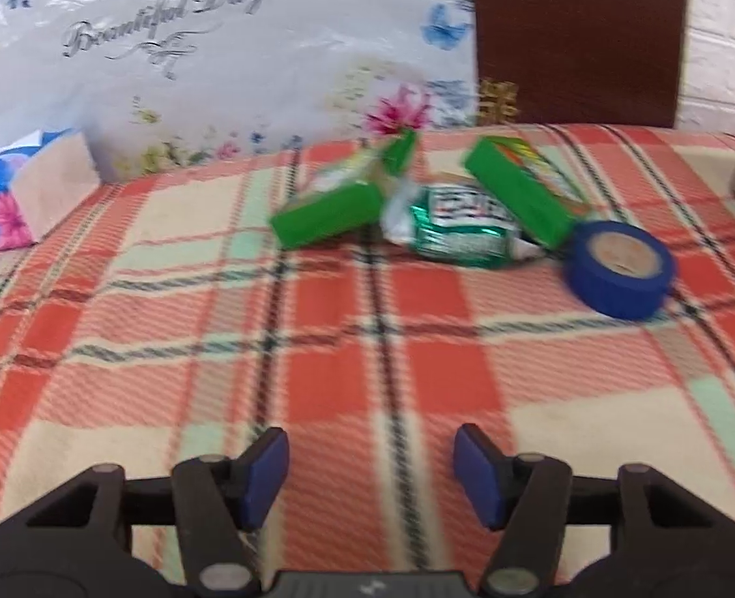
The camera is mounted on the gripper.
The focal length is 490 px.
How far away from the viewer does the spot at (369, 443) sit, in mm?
163 mm
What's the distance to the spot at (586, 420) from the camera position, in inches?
6.4 in
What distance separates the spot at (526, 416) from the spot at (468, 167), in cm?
12.2 cm
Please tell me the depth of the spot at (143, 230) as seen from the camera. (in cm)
28.7 cm
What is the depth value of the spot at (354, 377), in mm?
186 mm
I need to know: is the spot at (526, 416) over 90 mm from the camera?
Yep
